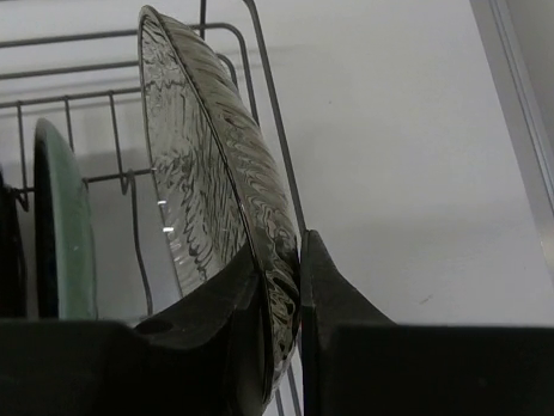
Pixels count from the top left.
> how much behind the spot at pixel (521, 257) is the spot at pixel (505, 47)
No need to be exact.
59 mm.
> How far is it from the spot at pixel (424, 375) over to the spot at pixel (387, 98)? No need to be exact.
373 mm.
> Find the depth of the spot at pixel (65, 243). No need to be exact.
198 mm.
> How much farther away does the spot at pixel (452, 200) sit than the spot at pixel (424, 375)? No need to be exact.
341 mm.
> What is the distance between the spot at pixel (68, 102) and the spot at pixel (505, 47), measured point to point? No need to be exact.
389 mm.
